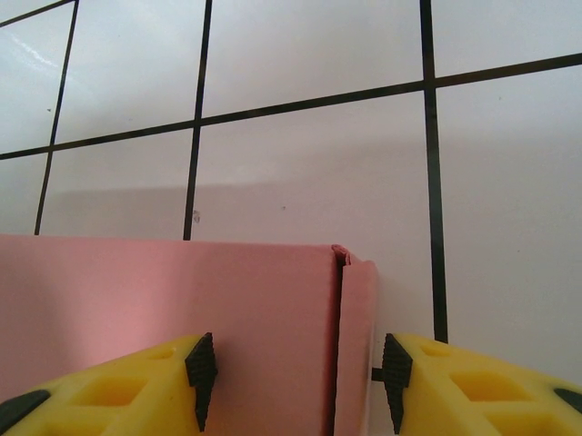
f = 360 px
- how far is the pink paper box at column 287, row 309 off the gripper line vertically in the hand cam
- 1.3 centimetres up
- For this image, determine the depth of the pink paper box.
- 9.0 centimetres
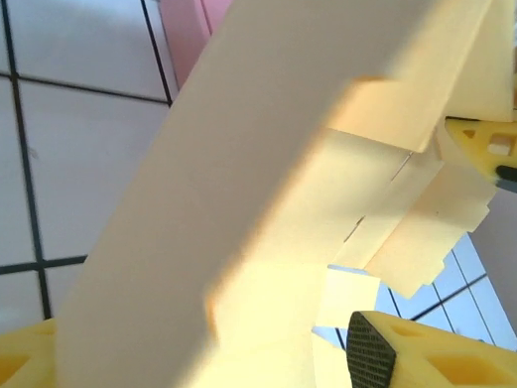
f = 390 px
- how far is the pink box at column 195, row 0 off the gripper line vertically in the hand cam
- 6.7 centimetres up
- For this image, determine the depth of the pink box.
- 26.8 centimetres
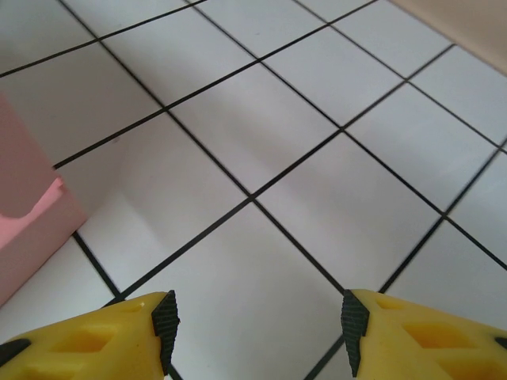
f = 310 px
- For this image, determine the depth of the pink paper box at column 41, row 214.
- 15.3 centimetres
